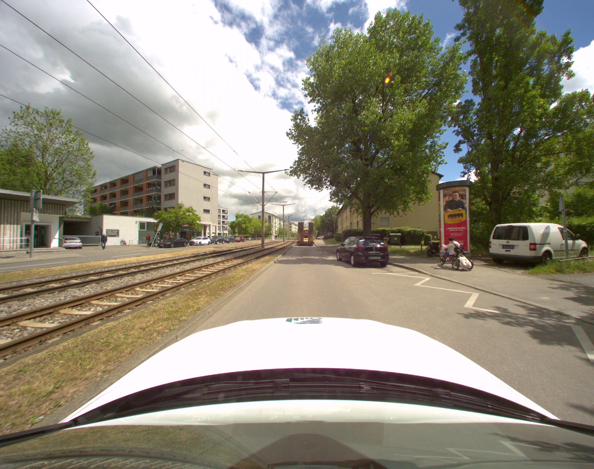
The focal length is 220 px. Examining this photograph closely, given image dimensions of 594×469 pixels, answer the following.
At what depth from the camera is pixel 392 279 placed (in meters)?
7.46

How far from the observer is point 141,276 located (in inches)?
359

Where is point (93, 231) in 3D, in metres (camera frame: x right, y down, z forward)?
(-35.33, -0.34, 37.88)

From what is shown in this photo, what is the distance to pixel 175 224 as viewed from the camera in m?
34.8

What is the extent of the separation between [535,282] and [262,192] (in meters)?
25.7

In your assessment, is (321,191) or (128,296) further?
(321,191)

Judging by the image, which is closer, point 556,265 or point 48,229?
point 556,265

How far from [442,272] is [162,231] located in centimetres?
3511

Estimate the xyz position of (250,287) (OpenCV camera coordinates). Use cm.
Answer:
(-149, 157, 657)

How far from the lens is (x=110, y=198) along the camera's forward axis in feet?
194

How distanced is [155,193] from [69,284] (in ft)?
153

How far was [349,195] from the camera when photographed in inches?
982

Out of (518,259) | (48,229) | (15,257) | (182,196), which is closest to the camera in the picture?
(518,259)

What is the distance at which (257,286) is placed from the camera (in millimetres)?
6523

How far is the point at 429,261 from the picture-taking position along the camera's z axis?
11.3m

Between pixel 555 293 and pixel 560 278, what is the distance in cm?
270

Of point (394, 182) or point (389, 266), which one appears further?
point (394, 182)

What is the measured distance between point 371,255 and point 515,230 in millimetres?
7073

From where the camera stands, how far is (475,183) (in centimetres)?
1401

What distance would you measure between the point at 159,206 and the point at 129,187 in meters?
12.8

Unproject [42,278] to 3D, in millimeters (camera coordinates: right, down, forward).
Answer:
(-9541, 1636, 8205)

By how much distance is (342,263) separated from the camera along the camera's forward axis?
1171 centimetres

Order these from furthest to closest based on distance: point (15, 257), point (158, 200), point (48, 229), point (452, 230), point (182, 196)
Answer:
point (158, 200) → point (182, 196) → point (48, 229) → point (15, 257) → point (452, 230)
